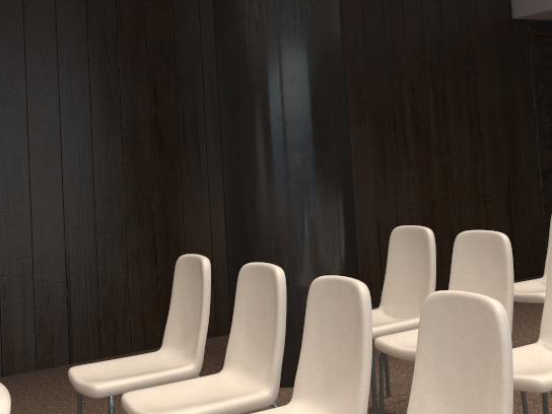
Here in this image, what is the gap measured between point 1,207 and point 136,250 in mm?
971

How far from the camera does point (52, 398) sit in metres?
5.49

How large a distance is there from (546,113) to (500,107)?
0.62 metres

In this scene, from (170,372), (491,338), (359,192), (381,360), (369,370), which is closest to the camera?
(491,338)

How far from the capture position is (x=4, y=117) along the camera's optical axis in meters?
6.10

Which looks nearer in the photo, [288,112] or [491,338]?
[491,338]

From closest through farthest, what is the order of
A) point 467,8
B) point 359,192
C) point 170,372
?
point 170,372 → point 359,192 → point 467,8

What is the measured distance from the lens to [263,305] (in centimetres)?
354

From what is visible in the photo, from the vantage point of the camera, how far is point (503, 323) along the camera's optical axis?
2.30m

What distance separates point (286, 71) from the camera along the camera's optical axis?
5124 mm

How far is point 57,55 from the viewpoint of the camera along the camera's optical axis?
20.5ft

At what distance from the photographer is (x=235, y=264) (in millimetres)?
5372

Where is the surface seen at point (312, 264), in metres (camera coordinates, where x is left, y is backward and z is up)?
(-0.21, -5.20, -0.32)

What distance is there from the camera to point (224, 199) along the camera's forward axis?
215 inches

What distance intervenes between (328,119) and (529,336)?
2066 millimetres

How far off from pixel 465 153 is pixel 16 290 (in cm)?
396

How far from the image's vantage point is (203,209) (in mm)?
6780

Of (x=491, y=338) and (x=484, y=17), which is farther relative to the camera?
(x=484, y=17)

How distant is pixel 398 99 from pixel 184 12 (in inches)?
81.0

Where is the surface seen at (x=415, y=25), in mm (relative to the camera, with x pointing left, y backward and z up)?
(-1229, -7679, 1592)

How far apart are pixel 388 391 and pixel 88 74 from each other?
3085mm

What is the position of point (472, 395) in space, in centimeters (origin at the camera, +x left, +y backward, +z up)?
(-53, -245, -50)

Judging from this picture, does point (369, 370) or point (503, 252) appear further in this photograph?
point (503, 252)
